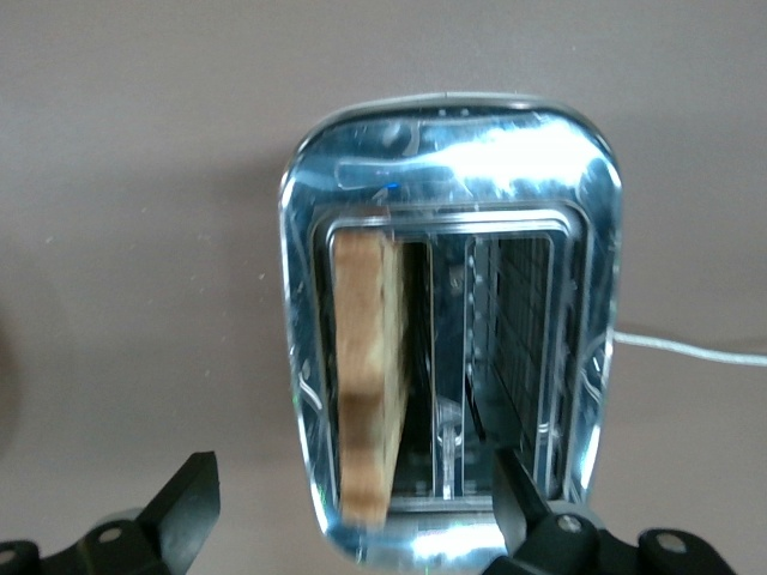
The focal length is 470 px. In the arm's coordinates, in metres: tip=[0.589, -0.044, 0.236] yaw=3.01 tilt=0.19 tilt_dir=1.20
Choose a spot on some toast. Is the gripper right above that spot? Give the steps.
Toast: at (366, 383)
Where the gripper would land: (360, 428)
Gap right in the picture ≈ 0.003 m
Gap up in the picture ≈ 0.019 m
Picture right, in the arm's axes = (cos(yaw), sin(yaw)) = (cos(3.01), sin(3.01)) = (-0.991, 0.131)
Picture up, in the arm's axes = (-sin(yaw), cos(yaw)) = (-0.131, -0.991)
Move = gap right · picture right + gap up · picture up = 0.003 · (-0.991, 0.131) + 0.019 · (-0.131, -0.991) = (-0.005, -0.018) m
Target = tip + move = (0.589, -0.044) + (-0.005, -0.018) = (0.584, -0.062) m
Length of the move = √((-0.005)² + (-0.018)²) = 0.019 m
Lined up (within 0.02 m)? 0.019 < 0.02, so yes
